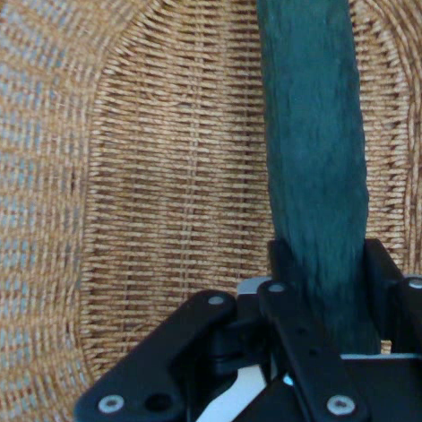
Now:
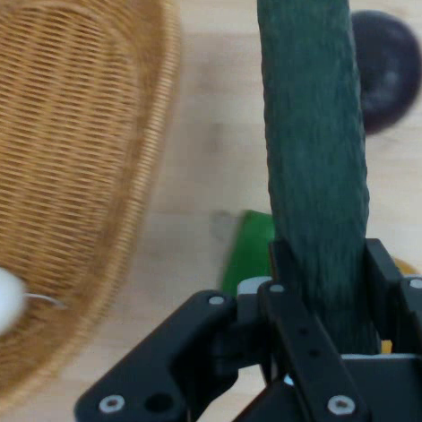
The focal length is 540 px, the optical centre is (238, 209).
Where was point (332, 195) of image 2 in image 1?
moved
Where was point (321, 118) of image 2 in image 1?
moved
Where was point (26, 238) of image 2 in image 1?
hidden
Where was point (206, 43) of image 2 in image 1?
out of view
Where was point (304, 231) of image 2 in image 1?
moved
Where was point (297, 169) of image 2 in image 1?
moved
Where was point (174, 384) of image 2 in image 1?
on the gripper
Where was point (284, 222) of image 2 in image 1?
moved
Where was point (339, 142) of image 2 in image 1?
moved
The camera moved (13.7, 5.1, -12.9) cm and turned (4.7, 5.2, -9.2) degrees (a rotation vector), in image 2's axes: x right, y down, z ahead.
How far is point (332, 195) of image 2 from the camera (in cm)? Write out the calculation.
Match in image 1: it moved, so can't triangulate
Estimated depth: about 18.2 cm
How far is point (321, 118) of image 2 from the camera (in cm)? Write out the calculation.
Match in image 1: it moved, so can't triangulate
Estimated depth: about 18.4 cm
